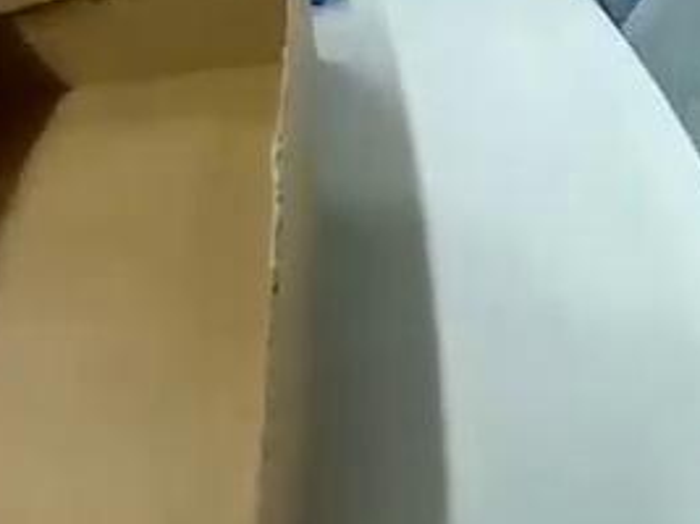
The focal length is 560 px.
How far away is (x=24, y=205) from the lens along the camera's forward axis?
18.8cm

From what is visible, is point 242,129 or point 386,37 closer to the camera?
point 242,129

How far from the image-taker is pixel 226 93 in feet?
0.731

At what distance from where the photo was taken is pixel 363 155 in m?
0.196

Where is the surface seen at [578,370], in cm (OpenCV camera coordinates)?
(6.5, 2.7, 14.6)

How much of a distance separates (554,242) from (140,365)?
0.134 m

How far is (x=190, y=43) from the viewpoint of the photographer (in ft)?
0.732

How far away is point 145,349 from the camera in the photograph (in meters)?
0.151

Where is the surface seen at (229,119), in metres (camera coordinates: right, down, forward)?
(-0.045, -0.058, 0.212)

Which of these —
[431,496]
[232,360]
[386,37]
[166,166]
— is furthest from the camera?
[386,37]

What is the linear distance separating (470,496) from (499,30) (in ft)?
0.736

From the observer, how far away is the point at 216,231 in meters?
0.177

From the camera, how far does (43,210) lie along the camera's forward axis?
185mm

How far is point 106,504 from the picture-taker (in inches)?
4.87

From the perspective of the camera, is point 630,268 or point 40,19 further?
point 40,19

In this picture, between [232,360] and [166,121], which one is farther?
[166,121]

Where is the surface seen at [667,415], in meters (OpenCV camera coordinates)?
(0.094, 0.038, 0.138)

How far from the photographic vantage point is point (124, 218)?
18.1 cm

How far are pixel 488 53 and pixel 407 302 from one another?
147 millimetres

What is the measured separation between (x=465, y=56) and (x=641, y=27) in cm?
12.3

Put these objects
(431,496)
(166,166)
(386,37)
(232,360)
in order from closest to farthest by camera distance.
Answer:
(431,496) → (232,360) → (166,166) → (386,37)

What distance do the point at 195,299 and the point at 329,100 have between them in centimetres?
10.2
